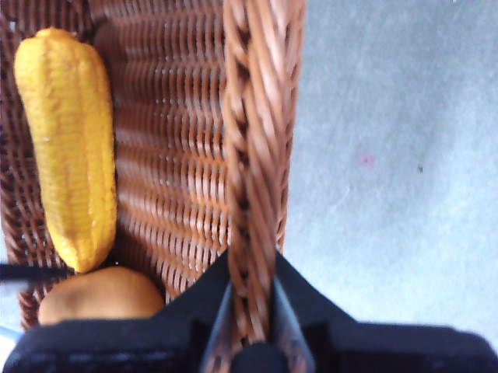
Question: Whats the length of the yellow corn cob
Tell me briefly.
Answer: About 13.5cm.

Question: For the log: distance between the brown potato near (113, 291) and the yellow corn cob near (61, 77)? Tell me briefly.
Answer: About 11.8cm, straight-line.

